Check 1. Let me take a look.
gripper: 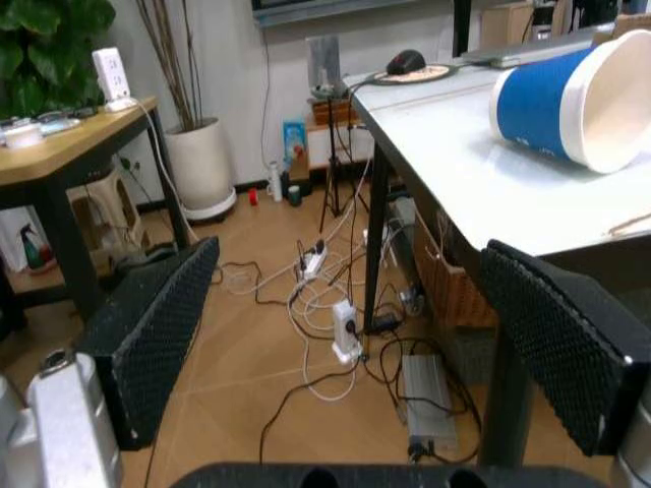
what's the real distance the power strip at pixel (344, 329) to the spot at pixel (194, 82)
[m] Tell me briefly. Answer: Estimated: 1.86 meters.
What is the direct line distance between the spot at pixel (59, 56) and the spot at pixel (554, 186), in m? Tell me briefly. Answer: That's roughly 2.34 meters.
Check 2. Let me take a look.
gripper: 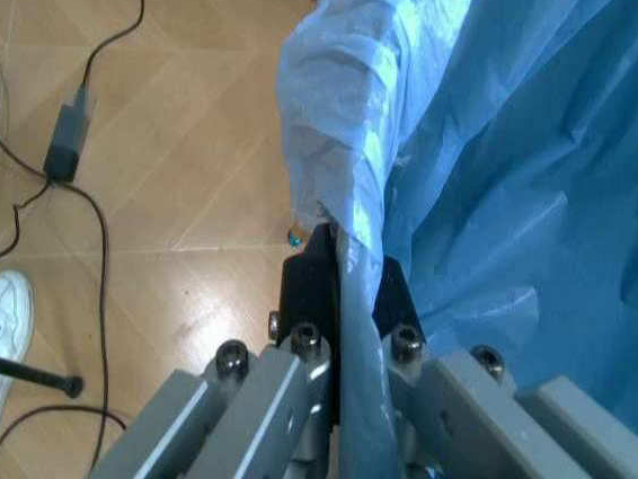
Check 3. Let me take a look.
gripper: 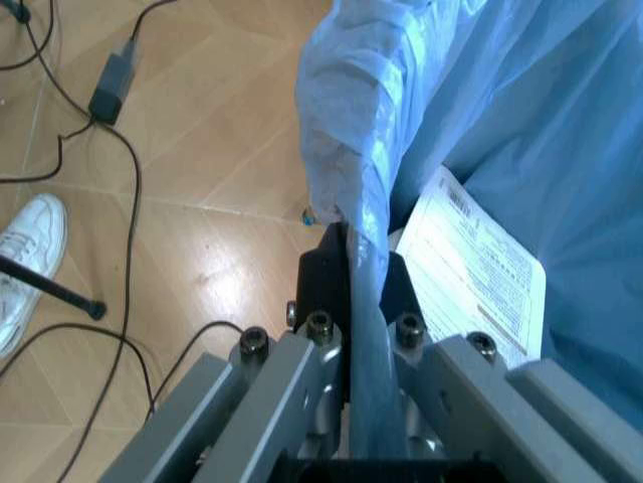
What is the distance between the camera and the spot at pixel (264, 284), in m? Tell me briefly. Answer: That's 0.82 meters.
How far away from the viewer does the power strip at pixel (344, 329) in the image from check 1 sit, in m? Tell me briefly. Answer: Close to 1.21 meters.
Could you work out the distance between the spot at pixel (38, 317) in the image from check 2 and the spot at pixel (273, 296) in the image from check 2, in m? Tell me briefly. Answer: 0.50 meters or so.
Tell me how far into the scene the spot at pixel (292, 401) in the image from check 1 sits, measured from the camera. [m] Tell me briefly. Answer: 1.16 meters or so.
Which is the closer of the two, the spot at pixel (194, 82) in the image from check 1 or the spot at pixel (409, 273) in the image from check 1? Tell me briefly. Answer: The spot at pixel (409, 273) in the image from check 1 is closer to the camera.
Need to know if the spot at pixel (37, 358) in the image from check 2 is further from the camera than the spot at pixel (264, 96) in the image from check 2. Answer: No
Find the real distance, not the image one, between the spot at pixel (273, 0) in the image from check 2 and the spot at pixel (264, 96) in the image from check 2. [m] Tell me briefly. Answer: About 0.22 meters.
